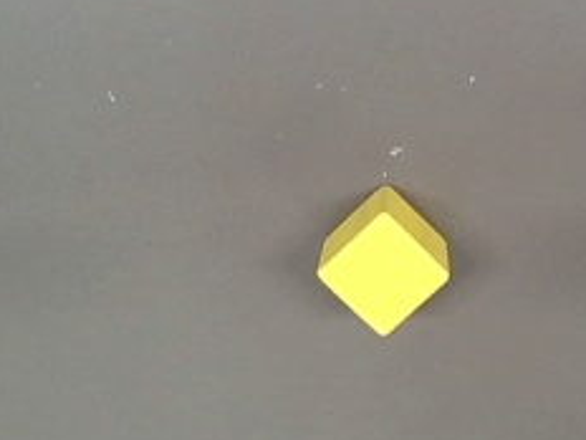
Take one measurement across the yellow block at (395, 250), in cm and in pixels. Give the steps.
Real size ≈ 5.8 cm
Edge pixels: (344, 302), (425, 221)
Size in the image = √((425 - 344)² + (302 - 221)²) = 115 px
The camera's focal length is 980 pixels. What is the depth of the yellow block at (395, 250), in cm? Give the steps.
Depth = focal length × real size / size in the image = 980 × 5.8 / 115 = 49.4 cm
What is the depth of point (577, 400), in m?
0.568
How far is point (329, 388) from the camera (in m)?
0.568
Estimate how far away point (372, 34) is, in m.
0.516
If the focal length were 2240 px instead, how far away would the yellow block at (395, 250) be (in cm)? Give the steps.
Depth = focal length × real size / size in the image = 2240 × 5.8 / 115 = 113.0 cm
